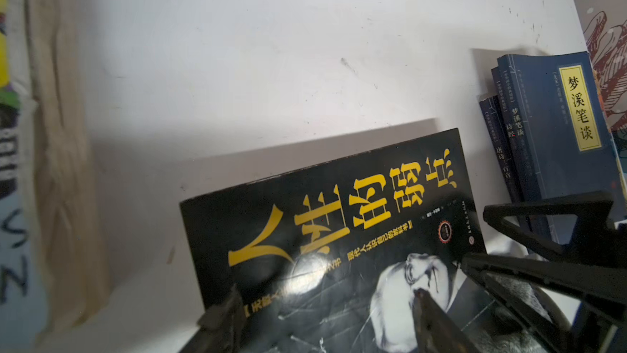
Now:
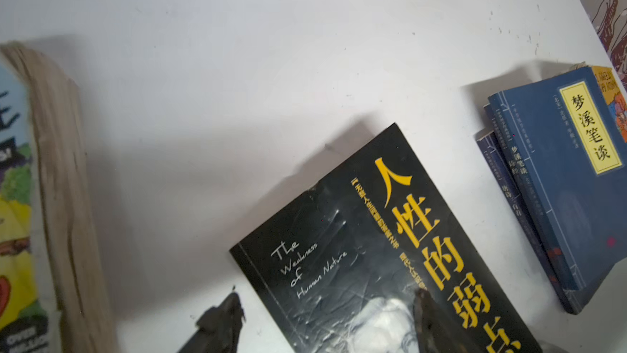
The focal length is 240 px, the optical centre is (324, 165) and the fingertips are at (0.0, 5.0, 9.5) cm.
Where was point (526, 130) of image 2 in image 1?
[527, 96]
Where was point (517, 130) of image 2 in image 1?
[520, 94]
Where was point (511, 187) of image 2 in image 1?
[505, 149]
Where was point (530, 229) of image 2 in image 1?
[515, 191]
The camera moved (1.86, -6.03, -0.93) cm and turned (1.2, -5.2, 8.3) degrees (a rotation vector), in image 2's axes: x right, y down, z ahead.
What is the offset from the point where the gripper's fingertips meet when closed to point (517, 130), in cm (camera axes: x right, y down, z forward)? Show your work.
In image 1: (520, 94)
Lens distortion: small
Corrected for the turn = (520, 94) rotated by (-1.2, 5.2, -8.3) degrees = (544, 63)
Disparity in y = 63 - 130 = -67 px
Pixels from centre = 63 - 165 = -102 px
Depth = (focal length * move down - pixels from centre * move ahead) / disparity = (240 * (-6.03) - (-102) * (-0.93)) / (-67) = (-1447.2 - 94.86) / (-67) = -1542.06 / (-67) = 23.0 cm
Right of the camera ~ 18.6 cm
Down from the camera ~ -3.1 cm
From the fingertips = (right, down, depth) - fingertips = (18.6, -3.1, 23.0) - (0.0, 5.0, 9.5) = (18.6, -8.1, 13.5) cm
Between the fingers? no
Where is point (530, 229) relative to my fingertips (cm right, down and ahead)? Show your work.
In image 1: (515, 191)
Lens distortion: small
Corrected for the turn = (515, 191) rotated by (-1.2, 5.2, -8.3) degrees = (556, 167)
Disparity in y = 167 - 229 = -62 px
Pixels from centre = 167 - 165 = 2 px
Depth = (focal length * move down - pixels from centre * move ahead) / disparity = (240 * (-6.03) - 2 * (-0.93)) / (-62) = (-1447.2 - (-1.86)) / (-62) = -1445.34 / (-62) = 23.3 cm
Right of the camera ~ 20.0 cm
Down from the camera ~ 5.9 cm
From the fingertips = (right, down, depth) - fingertips = (20.0, 5.9, 23.3) - (0.0, 5.0, 9.5) = (20.0, 0.9, 13.8) cm
Between the fingers? no
